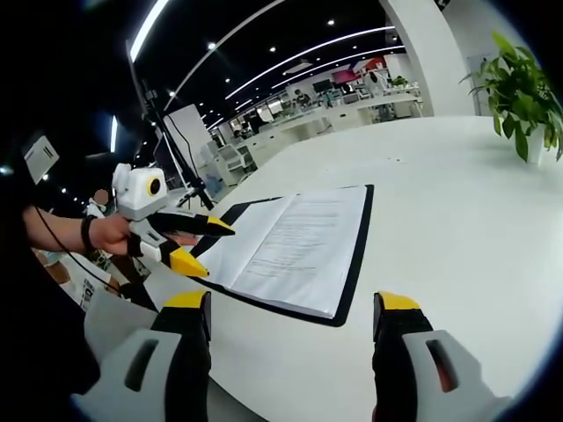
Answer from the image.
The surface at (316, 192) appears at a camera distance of 45.7 centimeters.
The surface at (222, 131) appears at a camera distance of 501.2 centimeters.
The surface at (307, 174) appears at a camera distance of 61.4 centimeters.
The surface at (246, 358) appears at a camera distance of 18.5 centimeters.
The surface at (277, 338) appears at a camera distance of 19.8 centimeters.
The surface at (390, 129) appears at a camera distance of 70.6 centimeters.
